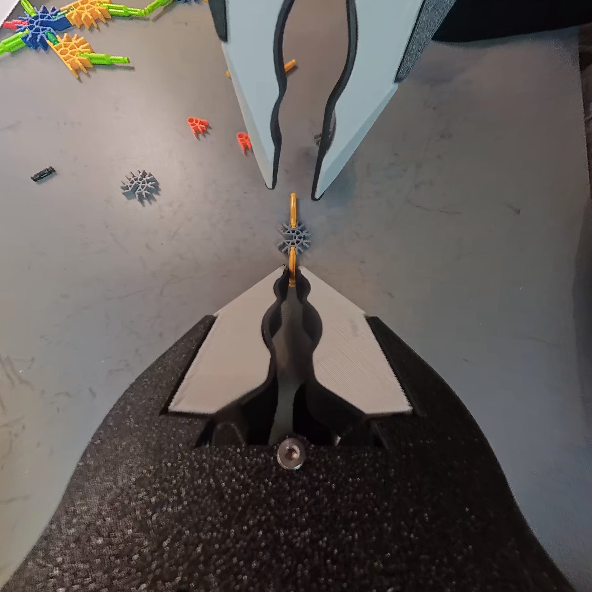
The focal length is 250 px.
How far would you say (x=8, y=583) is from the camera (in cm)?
4.6

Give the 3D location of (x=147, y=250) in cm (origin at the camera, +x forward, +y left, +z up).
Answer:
(15.9, 9.5, 2.9)

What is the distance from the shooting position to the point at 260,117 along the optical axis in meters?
0.12

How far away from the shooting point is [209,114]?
0.18 metres

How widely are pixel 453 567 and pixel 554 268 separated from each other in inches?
7.45

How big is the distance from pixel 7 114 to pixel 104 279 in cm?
15.5

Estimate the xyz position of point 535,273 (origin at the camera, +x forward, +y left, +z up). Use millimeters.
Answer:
(154, -149, 14)

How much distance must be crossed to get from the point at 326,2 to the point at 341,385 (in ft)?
0.99

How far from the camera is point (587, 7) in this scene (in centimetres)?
19.1

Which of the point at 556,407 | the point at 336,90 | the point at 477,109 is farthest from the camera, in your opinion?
the point at 477,109

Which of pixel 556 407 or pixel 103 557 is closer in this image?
pixel 103 557

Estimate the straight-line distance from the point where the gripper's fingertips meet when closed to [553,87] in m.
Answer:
0.24

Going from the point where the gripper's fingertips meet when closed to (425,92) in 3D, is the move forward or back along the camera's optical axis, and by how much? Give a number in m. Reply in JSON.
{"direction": "forward", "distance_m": 0.034}

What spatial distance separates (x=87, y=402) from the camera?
0.14 metres

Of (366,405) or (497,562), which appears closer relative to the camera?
(497,562)

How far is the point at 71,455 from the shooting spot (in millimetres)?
132

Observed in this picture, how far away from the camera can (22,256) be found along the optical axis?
0.16 meters

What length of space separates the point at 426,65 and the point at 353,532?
0.28 m

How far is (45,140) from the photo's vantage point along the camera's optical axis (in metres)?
0.18

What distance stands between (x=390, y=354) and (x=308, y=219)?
111mm

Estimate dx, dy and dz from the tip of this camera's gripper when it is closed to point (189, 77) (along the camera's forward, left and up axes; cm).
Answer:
(3.7, 8.2, 15.3)

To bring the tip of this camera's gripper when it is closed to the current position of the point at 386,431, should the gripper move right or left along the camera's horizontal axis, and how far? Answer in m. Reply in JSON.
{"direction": "right", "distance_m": 0.022}

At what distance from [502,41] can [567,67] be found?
5.2 cm

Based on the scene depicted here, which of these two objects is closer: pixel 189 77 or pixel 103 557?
pixel 103 557

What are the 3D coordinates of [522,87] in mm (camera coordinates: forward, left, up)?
(187, -170, 157)

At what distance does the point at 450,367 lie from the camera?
0.467ft

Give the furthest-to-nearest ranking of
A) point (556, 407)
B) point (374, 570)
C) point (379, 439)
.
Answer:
point (556, 407) > point (379, 439) > point (374, 570)
